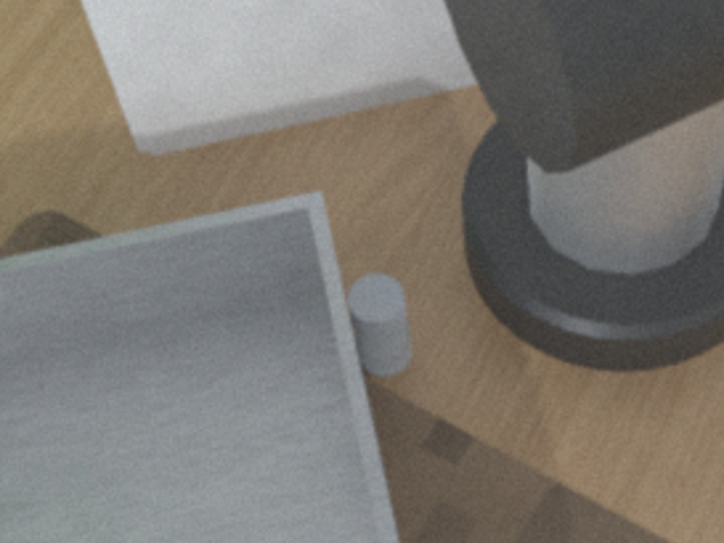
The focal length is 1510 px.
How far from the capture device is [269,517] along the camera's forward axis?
0.581m

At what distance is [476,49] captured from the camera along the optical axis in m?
0.519

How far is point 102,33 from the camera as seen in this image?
61.4 cm

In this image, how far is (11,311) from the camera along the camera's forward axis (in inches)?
23.43

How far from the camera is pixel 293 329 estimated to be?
2.046 feet

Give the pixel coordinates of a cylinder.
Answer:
(380,324)

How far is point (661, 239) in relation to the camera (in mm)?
569

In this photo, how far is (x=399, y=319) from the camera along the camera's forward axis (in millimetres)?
580

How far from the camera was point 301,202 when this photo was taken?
575 mm
